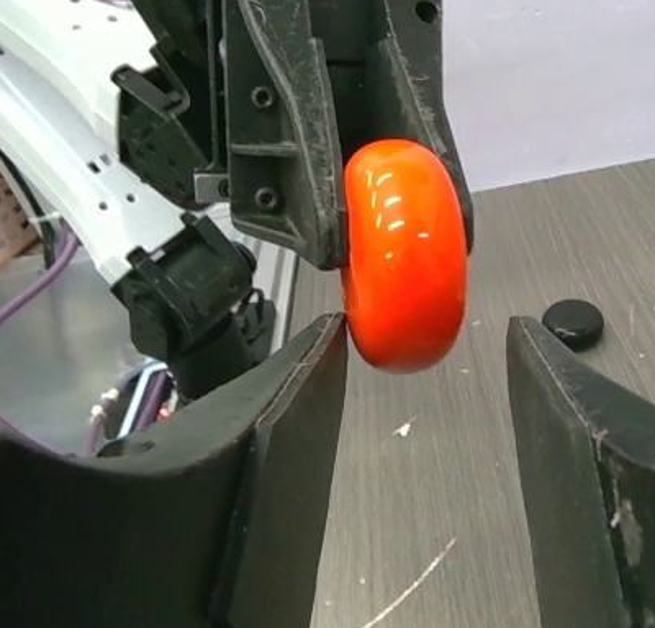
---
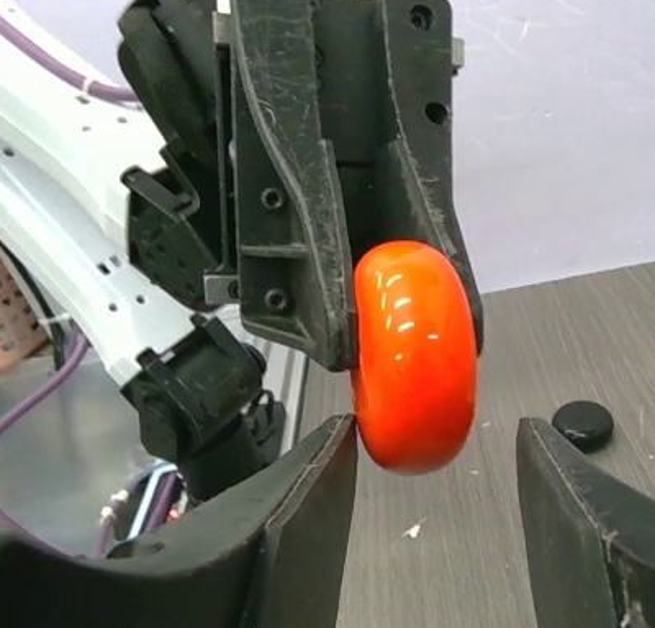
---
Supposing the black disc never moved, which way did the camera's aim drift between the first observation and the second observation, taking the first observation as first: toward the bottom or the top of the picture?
the top

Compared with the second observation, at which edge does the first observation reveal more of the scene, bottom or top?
bottom

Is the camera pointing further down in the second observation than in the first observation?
no

